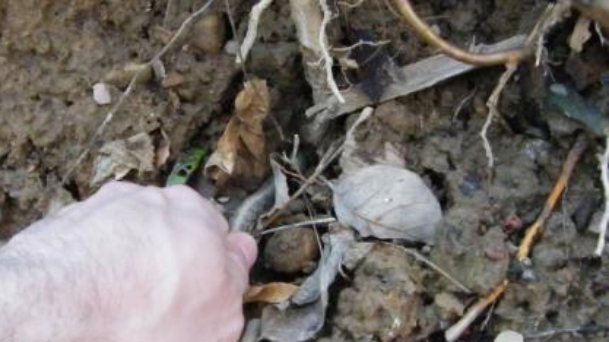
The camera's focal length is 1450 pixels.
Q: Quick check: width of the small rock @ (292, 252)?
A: 23 mm
